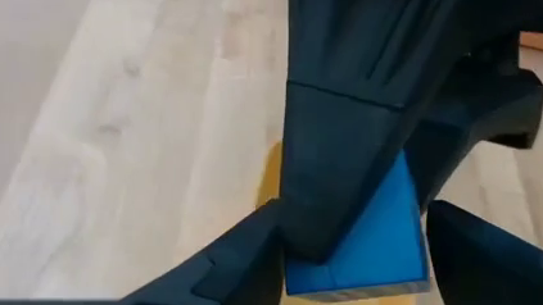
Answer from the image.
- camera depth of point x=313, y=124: 90 millimetres
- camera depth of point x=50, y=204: 243 millimetres
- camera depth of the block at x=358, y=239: 90 millimetres
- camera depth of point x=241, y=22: 353 millimetres
